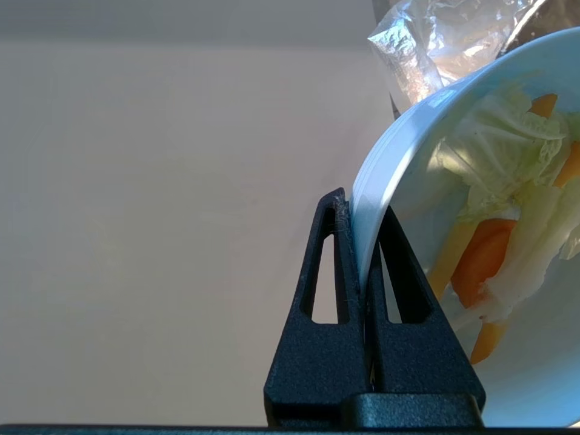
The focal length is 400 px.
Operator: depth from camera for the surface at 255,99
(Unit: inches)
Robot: 11.1 inches.
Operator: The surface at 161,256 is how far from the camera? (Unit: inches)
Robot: 9.4 inches.
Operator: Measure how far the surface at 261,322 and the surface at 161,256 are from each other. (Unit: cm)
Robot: 8.5 centimeters.
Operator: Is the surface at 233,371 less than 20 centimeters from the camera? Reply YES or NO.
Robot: NO.
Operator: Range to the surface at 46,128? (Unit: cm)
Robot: 28.4 centimeters.
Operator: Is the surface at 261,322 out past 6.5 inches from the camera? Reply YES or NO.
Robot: YES.
